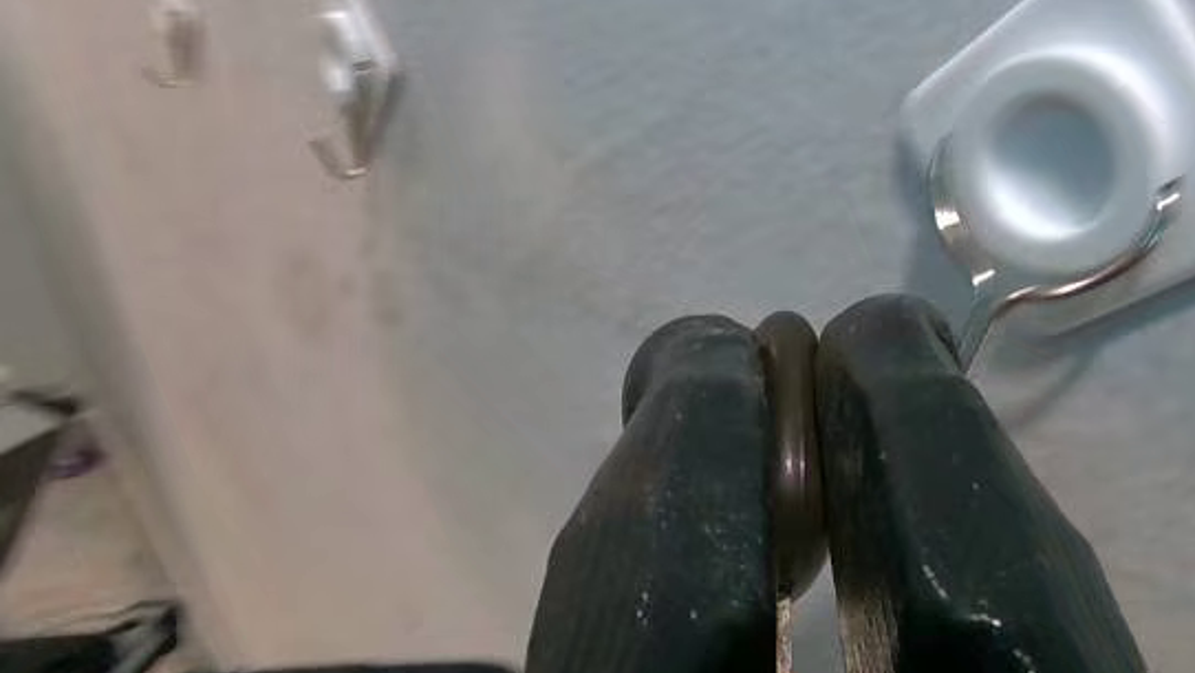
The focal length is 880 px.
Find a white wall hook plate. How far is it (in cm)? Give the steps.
Pixel: (1094, 102)
Edge pixels: (997, 23), (1175, 283)
Size in pixels = √((1175 − 997)² + (283 − 23)²) = 315 px
Actual size ≈ 4.0 cm
Depth = focal length × actual size ÷ size in pixels = 880 × 4.0 ÷ 315 = 11.2 cm
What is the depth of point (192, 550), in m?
0.908
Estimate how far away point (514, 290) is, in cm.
24.2
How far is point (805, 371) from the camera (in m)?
0.100
